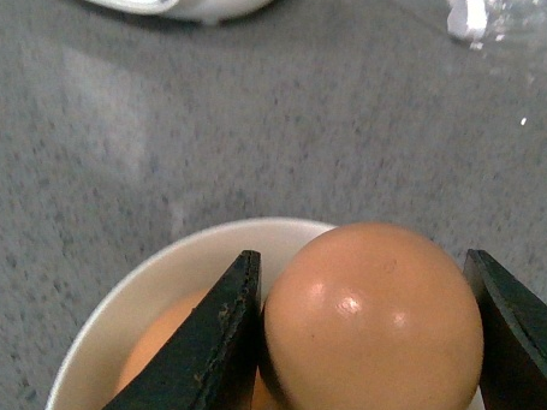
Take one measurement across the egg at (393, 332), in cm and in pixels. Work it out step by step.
Actual size ≈ 3.8 cm
Edge pixels: (265, 332), (482, 332)
Apparent size = 482 - 265 = 217 px
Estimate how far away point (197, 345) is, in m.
0.07
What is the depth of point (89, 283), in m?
0.18
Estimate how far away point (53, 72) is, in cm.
26.8
